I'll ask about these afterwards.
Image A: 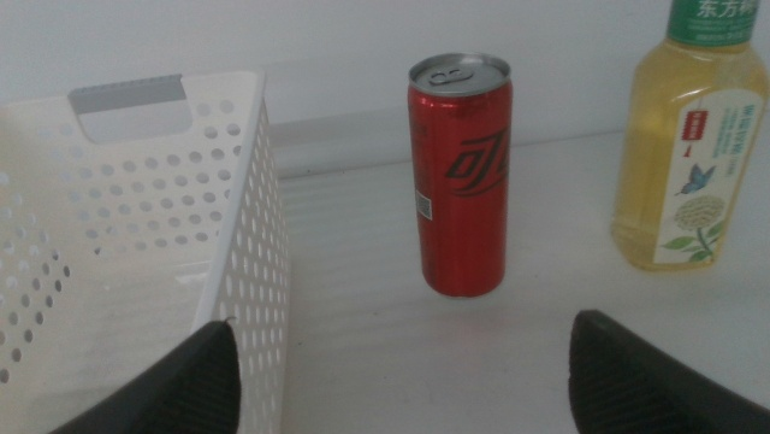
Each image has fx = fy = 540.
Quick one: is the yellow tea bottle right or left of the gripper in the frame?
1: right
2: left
1
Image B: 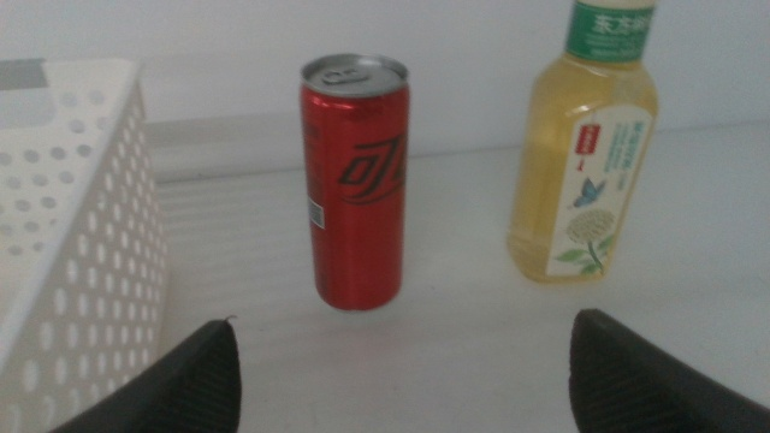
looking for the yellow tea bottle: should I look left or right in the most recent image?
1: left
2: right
2
